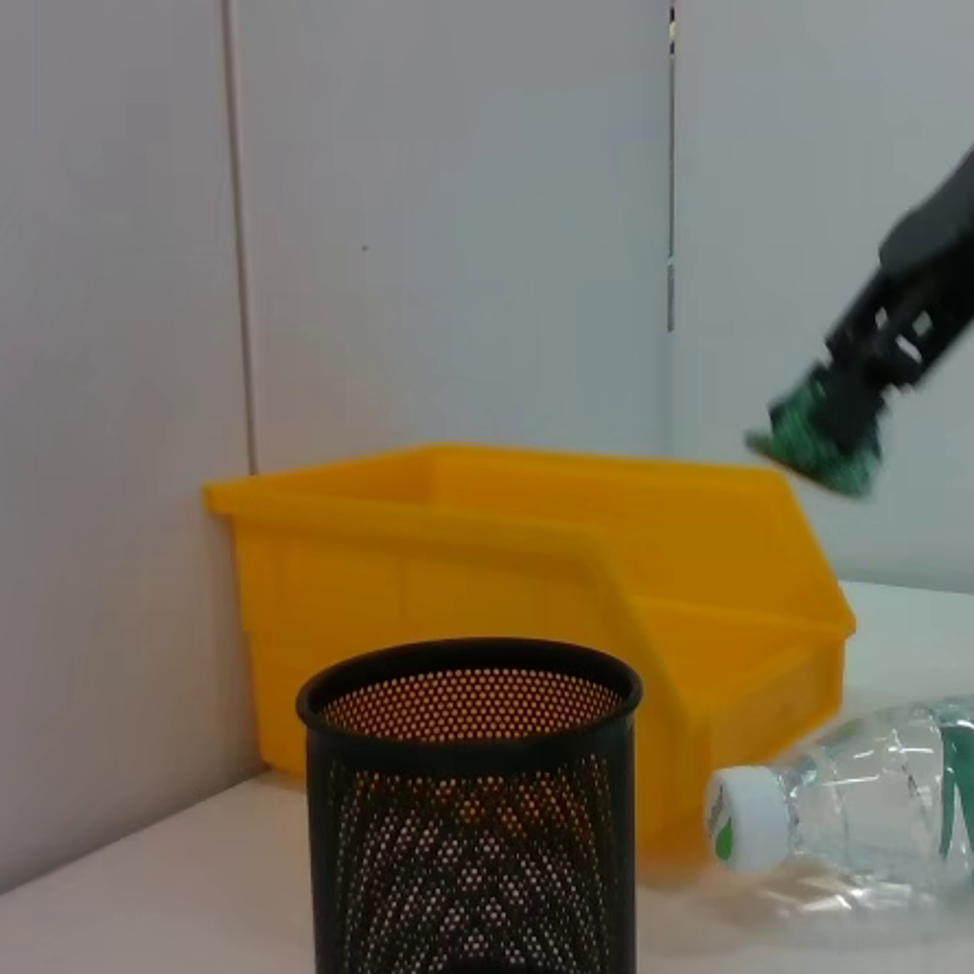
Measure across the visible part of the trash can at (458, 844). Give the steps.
Actual span ≈ 7.6 cm
Endpoints: (311, 844), (633, 844)
Apparent span = 633 - 311 = 322 px
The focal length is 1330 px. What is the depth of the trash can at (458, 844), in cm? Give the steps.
Distance = focal length × actual span / apparent span = 1330 × 7.6 / 322 = 31.4 cm
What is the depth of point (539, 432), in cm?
75.3
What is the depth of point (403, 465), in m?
0.61
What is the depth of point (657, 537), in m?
0.58
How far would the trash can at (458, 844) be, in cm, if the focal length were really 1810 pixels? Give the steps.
Distance = focal length × actual span / apparent span = 1810 × 7.6 / 322 = 42.7 cm
